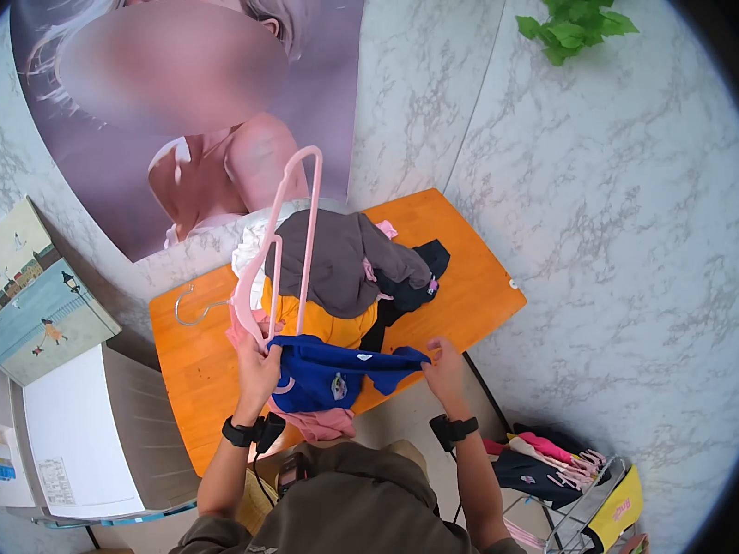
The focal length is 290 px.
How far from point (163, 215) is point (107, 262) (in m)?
0.233

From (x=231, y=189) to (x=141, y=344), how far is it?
2.656 feet

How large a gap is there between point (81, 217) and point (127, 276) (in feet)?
0.874

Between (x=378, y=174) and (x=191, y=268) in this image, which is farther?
(x=378, y=174)

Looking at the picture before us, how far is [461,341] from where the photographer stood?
80.9cm

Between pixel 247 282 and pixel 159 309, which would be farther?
pixel 159 309

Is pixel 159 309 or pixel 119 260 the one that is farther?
pixel 159 309

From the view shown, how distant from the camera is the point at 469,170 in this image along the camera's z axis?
40.28 inches

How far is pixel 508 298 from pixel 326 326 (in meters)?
0.616

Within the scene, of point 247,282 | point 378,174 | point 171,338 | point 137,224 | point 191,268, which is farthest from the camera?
point 378,174

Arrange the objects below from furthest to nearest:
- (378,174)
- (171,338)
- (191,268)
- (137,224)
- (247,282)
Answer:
(378,174) → (191,268) → (171,338) → (137,224) → (247,282)

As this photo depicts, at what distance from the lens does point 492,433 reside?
120.5 cm

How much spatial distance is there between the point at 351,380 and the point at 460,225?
2.340 feet

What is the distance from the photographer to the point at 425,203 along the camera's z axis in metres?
1.075

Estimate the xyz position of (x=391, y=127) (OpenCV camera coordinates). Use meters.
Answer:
(0.075, -0.445, 0.761)

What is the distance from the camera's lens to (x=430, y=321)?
2.714 feet

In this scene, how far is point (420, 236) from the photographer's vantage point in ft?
3.223

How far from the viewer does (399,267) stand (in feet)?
2.570

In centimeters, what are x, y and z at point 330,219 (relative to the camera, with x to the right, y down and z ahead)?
(-10.2, -15.4, 74.6)

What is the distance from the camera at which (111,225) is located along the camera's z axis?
45.5 centimetres

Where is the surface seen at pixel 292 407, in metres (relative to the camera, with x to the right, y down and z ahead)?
(-0.185, 0.320, 0.627)

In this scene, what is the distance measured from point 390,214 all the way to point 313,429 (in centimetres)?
75.1

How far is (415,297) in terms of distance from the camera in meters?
0.809
